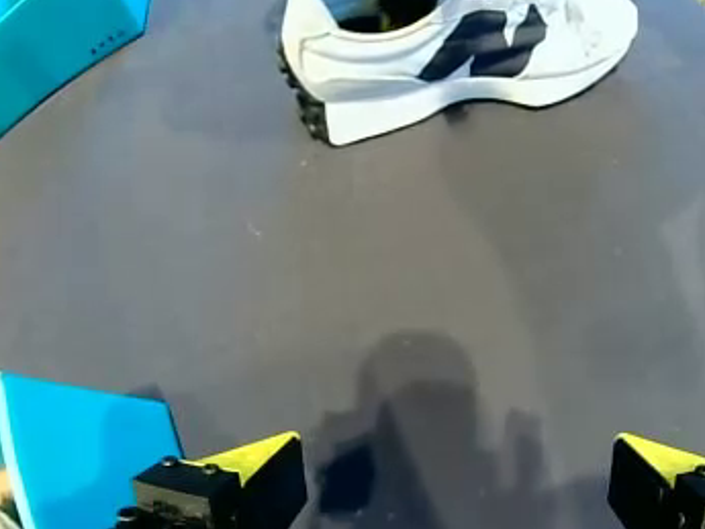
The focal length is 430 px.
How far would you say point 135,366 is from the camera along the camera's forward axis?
0.918 ft

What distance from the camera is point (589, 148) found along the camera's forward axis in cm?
27.8

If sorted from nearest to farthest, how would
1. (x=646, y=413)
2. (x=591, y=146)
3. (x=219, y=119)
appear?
(x=646, y=413)
(x=591, y=146)
(x=219, y=119)

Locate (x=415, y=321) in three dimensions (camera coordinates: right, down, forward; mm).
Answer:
(38, 34, 257)

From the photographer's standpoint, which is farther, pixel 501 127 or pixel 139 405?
pixel 501 127

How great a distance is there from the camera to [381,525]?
0.721 feet

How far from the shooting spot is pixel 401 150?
30.0 centimetres

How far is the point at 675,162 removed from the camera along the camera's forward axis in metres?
0.263

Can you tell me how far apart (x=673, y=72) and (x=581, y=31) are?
13.3 cm

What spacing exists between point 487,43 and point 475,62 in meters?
0.016

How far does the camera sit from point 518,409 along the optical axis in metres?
0.229

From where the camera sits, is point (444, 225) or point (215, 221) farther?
point (215, 221)

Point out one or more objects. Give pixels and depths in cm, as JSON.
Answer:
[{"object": "white shoe", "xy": [464, 33], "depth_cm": 24.1}]

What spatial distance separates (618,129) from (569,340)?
0.177m

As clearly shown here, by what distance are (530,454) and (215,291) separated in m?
0.226

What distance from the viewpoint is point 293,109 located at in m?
0.330

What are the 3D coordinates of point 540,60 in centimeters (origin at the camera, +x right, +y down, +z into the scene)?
(12.7, -15.0, 26.4)

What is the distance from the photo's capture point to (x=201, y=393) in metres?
0.265
